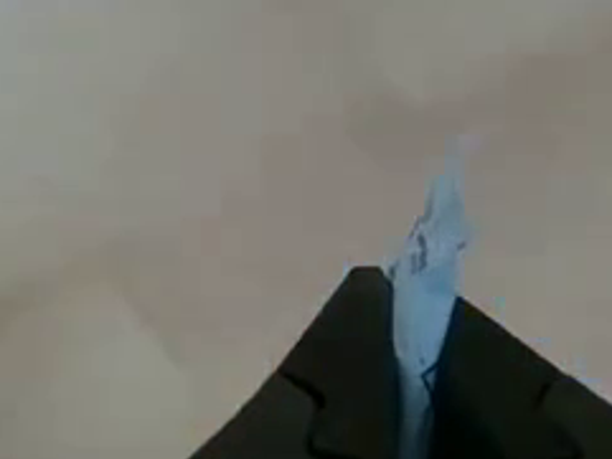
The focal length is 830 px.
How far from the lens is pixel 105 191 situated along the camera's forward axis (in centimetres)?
21.5

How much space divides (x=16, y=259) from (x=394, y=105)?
110 millimetres

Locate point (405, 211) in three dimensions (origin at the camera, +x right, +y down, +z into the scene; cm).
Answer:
(2.6, -0.5, 21.7)

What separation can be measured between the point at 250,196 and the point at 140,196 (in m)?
0.029

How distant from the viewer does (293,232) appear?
22.0 cm

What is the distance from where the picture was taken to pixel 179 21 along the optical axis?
0.193 metres

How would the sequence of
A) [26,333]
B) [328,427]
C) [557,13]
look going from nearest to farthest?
[328,427] < [557,13] < [26,333]

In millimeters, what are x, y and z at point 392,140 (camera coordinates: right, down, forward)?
(22, -23, 208)

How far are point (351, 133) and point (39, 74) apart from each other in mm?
79

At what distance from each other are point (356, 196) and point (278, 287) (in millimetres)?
35

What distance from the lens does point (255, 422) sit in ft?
0.220

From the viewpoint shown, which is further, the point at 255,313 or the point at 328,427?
the point at 255,313

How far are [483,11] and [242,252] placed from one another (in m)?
0.088

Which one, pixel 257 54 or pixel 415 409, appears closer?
pixel 415 409

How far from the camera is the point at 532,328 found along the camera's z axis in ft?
0.772

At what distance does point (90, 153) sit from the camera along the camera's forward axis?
20.9cm

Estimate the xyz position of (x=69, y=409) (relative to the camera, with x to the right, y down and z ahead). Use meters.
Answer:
(-0.070, 0.053, 0.248)

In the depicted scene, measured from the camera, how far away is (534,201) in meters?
0.216

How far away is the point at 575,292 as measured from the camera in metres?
0.230

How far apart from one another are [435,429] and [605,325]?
170 millimetres

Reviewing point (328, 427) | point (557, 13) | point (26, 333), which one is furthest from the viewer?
point (26, 333)

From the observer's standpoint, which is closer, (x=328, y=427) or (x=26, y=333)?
(x=328, y=427)

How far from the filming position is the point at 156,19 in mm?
193
